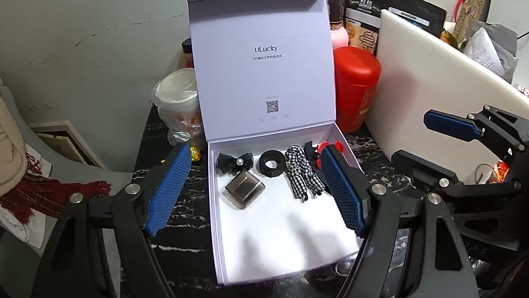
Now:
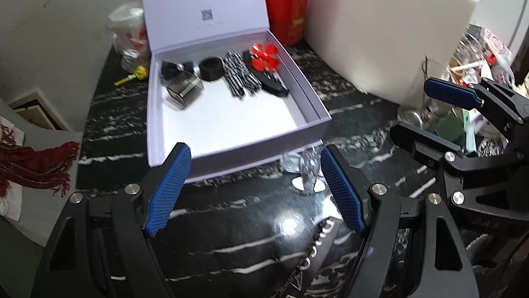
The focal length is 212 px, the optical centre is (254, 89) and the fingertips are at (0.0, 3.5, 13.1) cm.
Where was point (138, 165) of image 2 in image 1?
[193, 260]
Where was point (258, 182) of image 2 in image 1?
[313, 284]
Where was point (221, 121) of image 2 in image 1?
[283, 225]
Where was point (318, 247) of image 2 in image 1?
out of view
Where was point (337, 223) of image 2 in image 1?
out of view
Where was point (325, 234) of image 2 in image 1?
out of view
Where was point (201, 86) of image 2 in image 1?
[263, 185]
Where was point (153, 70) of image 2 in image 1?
[210, 163]
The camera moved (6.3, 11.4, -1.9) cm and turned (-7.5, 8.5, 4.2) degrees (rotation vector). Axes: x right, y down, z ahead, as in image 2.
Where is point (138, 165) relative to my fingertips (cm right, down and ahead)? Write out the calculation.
In image 1: (193, 260)
Lens distortion: too large to triangulate
Estimated depth ≈ 25.7 cm
Right of the camera ≈ -16.5 cm
Down from the camera ≈ 10.8 cm
From the fingertips = (right, down, depth) - fingertips = (-16.5, 10.8, 25.7) - (0.0, 3.5, 13.1) = (-16.5, 7.3, 12.6) cm
Is that point where the fingertips would close? no
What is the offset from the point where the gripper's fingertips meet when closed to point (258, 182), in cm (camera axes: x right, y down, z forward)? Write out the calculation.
In image 1: (313, 284)
Lens distortion: too large to triangulate
Estimated depth ≈ 24.9 cm
Right of the camera ≈ 0.5 cm
Down from the camera ≈ 11.6 cm
From the fingertips = (right, down, depth) - fingertips = (0.5, 11.6, 24.9) - (0.0, 3.5, 13.1) = (0.5, 8.1, 11.8) cm
Is that point where the fingertips would close? no
